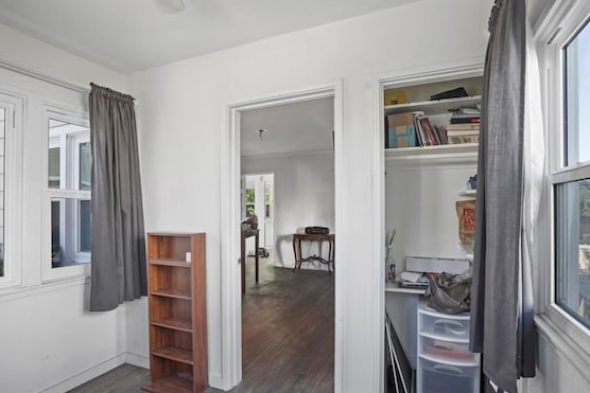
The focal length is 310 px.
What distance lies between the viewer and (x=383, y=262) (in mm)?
1895

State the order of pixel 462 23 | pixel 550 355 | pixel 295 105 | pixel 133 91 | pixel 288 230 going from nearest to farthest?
pixel 550 355 < pixel 462 23 < pixel 133 91 < pixel 295 105 < pixel 288 230

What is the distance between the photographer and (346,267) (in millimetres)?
1940

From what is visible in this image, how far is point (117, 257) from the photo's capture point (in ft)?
7.67

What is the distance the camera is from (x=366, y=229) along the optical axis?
1901 millimetres

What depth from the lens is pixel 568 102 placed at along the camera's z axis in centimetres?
128

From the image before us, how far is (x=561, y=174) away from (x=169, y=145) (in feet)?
8.08

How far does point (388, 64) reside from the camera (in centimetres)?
190

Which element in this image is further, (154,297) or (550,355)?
(154,297)

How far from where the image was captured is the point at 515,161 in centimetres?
121

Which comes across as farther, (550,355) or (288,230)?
(288,230)

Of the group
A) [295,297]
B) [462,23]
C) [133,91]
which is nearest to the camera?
[462,23]

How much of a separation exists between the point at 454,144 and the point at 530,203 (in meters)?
0.93

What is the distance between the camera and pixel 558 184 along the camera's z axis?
1305mm

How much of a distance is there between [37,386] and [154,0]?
251cm

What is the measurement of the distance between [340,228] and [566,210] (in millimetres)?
1071

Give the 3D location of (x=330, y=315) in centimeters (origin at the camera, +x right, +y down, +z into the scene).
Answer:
(43, 146, 375)

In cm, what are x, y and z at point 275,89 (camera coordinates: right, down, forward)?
(-14, -74, 215)

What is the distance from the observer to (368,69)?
1.93 m

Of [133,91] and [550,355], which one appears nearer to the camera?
[550,355]

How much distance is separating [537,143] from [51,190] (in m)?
2.88

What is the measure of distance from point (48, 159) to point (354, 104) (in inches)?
86.2

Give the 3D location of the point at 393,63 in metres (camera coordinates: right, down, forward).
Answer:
(0.58, -0.80, 1.89)
